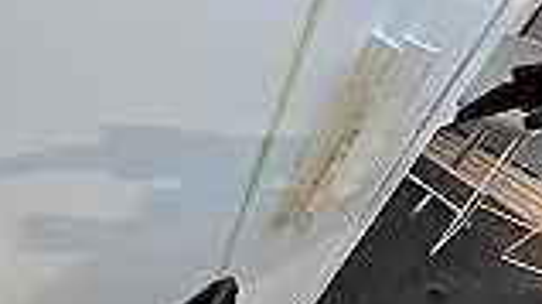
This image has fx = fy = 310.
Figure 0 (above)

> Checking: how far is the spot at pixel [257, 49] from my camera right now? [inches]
Maybe 7.1 in.
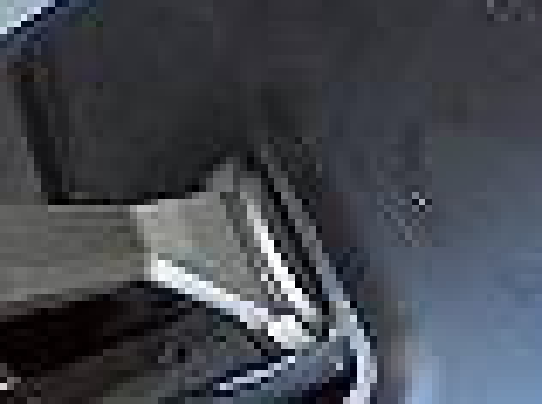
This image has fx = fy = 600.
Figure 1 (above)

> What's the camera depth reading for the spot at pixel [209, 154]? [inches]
Close to 18.8 in.
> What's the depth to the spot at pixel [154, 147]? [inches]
That's 19.6 in.
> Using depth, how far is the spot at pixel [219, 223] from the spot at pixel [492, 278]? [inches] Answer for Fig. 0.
Best guess: 80.6 in.
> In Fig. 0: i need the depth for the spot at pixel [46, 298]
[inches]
The camera is 7.6 in from the spot at pixel [46, 298].
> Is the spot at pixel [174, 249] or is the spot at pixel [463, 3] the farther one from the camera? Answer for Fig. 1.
Farther: the spot at pixel [463, 3]
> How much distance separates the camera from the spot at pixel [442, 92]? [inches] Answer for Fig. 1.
Looks like 15.9 in.
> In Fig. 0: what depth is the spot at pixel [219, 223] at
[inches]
Somewhere near 11.2 in.
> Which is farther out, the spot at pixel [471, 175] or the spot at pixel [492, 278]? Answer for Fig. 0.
The spot at pixel [471, 175] is deeper.
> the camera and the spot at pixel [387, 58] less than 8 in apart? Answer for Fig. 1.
Nope.
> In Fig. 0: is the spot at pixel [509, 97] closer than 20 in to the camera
Yep.
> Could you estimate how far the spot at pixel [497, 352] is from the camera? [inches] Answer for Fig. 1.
It's roughly 14.7 in from the lens.
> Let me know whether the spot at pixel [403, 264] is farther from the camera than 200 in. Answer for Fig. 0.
Nope.
